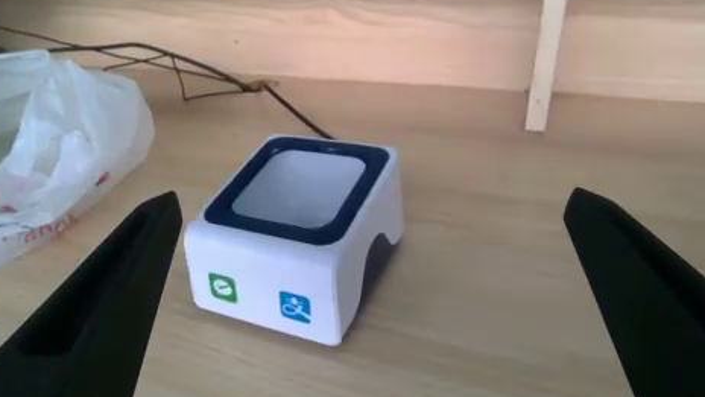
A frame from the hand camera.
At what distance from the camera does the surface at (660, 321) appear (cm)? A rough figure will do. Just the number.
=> 9
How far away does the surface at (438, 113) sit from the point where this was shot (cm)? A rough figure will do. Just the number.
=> 52
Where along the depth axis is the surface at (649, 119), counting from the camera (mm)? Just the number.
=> 461
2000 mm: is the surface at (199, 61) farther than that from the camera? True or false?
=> false
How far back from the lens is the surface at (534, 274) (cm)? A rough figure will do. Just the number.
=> 31
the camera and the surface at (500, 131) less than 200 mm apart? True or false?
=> false
